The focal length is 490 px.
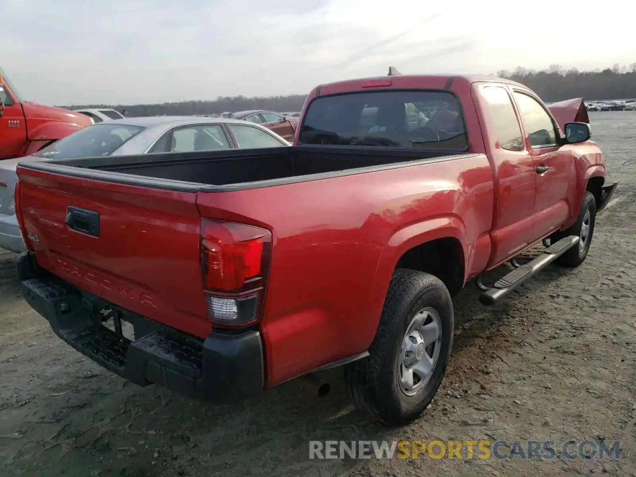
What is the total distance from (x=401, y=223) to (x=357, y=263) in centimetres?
39

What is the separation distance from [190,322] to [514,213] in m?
2.67

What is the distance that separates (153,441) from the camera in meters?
2.76

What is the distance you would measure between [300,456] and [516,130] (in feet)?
9.66

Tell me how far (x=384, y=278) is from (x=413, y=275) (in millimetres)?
372

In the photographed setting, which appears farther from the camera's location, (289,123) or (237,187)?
(289,123)

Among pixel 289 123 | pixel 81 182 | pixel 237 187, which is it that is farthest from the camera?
pixel 289 123

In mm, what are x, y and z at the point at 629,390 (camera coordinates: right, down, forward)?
(2005, 978, 3150)

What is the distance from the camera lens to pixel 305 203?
2104 millimetres

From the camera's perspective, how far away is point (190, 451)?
267 cm

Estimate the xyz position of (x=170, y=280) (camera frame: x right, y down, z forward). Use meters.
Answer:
(-0.64, 0.18, 2.12)

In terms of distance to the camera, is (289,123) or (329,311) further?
(289,123)

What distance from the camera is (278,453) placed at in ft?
8.70

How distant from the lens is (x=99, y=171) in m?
2.47

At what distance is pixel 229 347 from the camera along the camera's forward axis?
192cm

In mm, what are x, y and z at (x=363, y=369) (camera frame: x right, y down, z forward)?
(241, 686, 2561)

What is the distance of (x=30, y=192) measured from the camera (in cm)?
289

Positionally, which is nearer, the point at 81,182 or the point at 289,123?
the point at 81,182

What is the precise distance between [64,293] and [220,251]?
146 cm

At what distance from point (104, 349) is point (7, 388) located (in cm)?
130

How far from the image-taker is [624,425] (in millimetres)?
2812

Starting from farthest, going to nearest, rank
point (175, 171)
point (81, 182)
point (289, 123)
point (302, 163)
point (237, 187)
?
point (289, 123) → point (302, 163) → point (175, 171) → point (81, 182) → point (237, 187)

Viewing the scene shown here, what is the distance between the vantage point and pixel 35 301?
2867 millimetres
